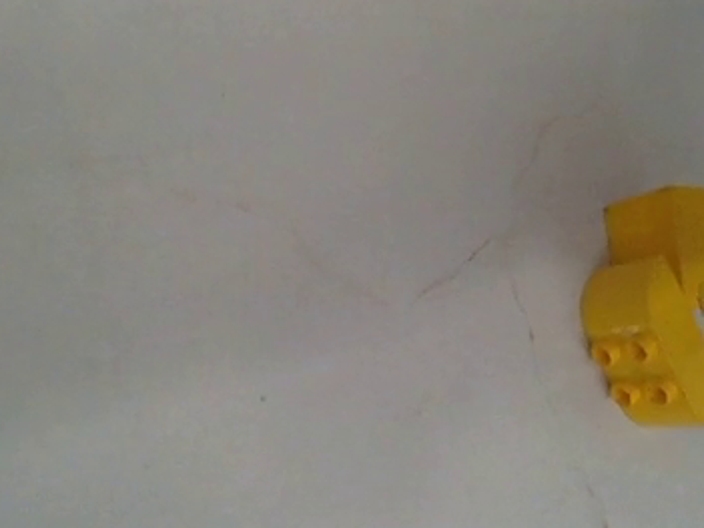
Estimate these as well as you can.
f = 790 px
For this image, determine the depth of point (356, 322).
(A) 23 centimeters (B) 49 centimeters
A
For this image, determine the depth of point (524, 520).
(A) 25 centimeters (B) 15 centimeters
A
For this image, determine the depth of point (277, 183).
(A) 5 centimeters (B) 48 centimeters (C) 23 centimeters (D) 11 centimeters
C
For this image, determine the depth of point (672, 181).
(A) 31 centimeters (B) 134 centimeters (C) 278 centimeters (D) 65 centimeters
A
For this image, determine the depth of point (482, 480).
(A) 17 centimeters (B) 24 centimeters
B
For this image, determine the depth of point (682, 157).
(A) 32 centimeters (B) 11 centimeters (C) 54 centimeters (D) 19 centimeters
A
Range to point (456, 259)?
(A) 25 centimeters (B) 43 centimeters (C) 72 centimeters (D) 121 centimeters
A
